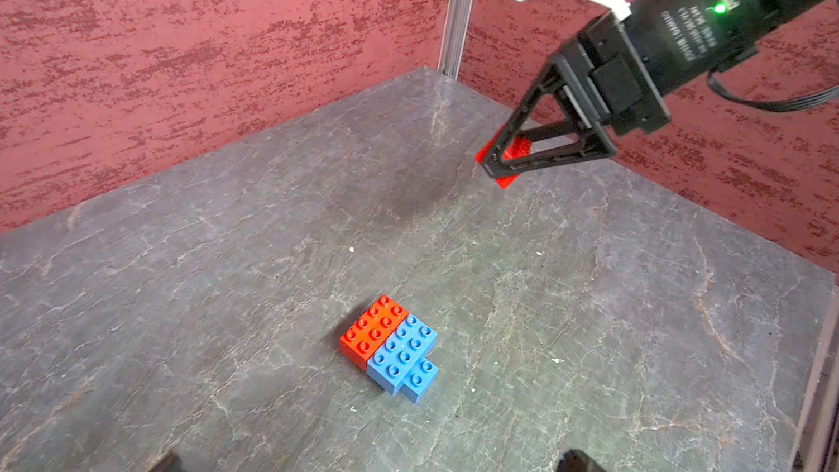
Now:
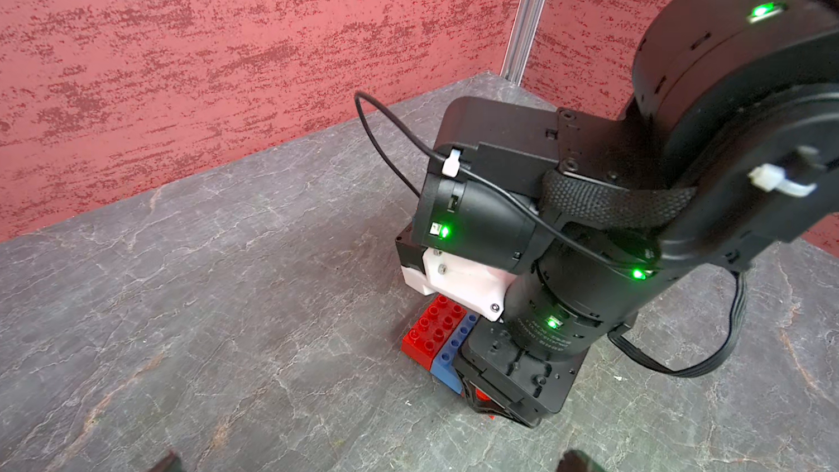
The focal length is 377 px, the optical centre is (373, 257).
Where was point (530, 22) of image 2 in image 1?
[461, 16]
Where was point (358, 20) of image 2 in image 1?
[284, 18]
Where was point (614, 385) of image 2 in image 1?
[552, 367]
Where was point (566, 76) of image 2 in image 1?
[499, 69]
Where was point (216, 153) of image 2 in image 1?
[141, 164]
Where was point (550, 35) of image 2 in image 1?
[481, 29]
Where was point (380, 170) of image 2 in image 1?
[320, 171]
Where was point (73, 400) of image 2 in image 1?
out of view
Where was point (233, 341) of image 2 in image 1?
[164, 364]
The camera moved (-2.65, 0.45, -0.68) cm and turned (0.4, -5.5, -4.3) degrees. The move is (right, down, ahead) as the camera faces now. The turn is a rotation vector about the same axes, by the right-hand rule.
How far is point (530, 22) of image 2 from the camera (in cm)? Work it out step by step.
Match in image 1: (461, 16)
Lens distortion: small, but non-square pixels can throw off triangulation
Depth by eye ≈ 73.7 cm
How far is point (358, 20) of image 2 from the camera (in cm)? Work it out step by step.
Match in image 1: (284, 18)
Lens distortion: small, but non-square pixels can throw off triangulation
Depth by eye ≈ 55.0 cm
